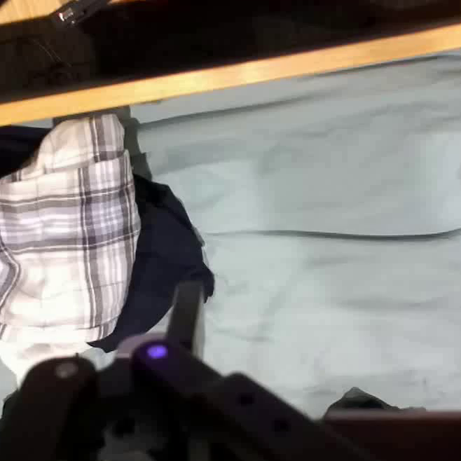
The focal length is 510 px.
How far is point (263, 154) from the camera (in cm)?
62.7
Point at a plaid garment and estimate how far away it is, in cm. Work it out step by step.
Pixel: (45, 223)
Opposite edges: (31, 159), (59, 342)
Apparent span = sqrt((59 - 31)^2 + (342 - 159)^2) = 185 px
Actual span ≈ 20.0 cm
Distance = focal length * actual span / apparent span = 510 * 20.0 / 185 = 55.1 cm
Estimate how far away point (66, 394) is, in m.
0.100
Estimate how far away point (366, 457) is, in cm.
7.6
